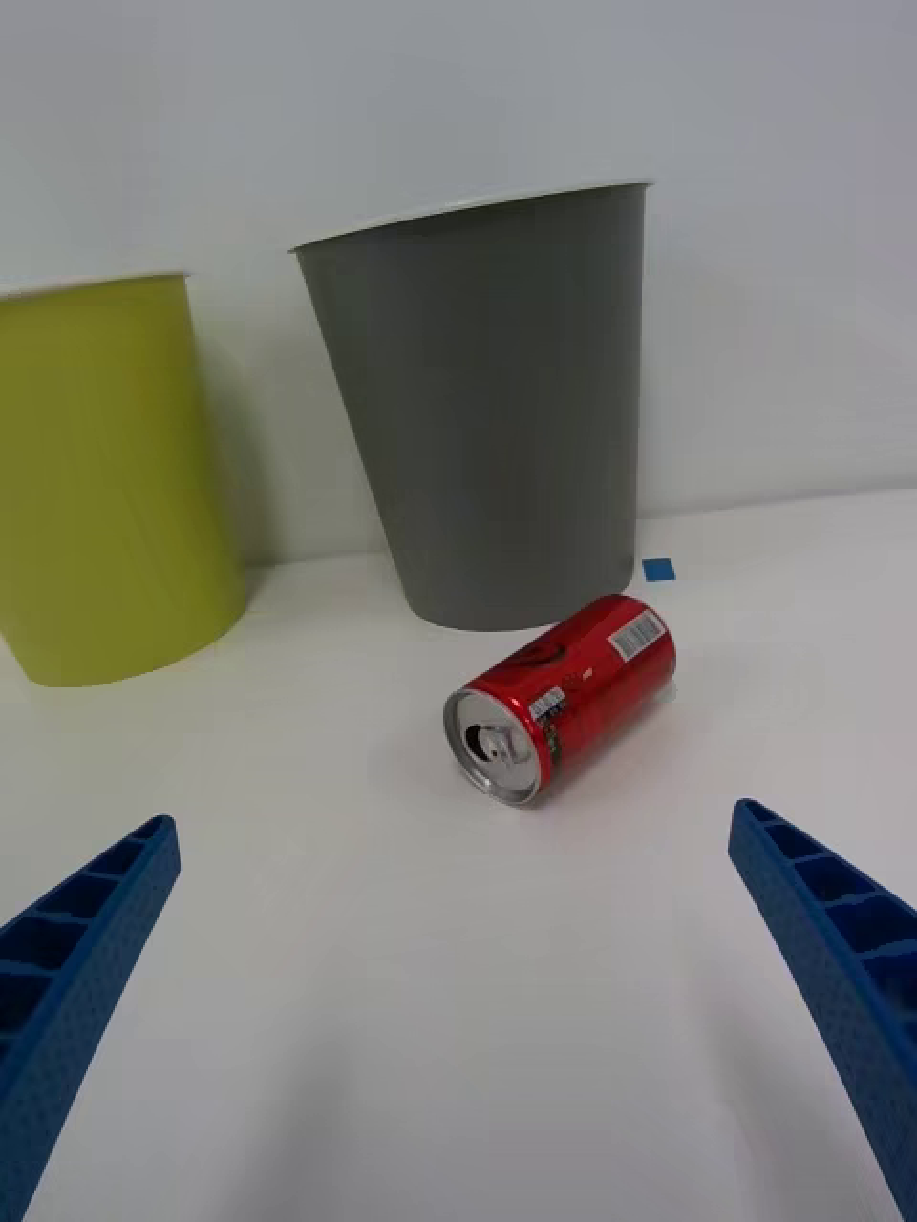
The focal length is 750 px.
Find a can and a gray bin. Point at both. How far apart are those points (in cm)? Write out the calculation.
Can: at (562, 697), depth ≈ 29.7 cm
Gray bin: at (488, 422), depth ≈ 38.5 cm
Difference across the image ≈ 13.4 cm
Depth difference = 38.5 - 29.7 = 8.8 cm
Distance = √(difference across the image² + depth difference²) = √(13.4² + 8.8²) = 16.0 cm
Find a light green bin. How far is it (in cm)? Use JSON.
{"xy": [106, 480], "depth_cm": 41.9}
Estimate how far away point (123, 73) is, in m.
0.471
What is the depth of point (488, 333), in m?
0.359
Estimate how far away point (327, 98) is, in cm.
47.0
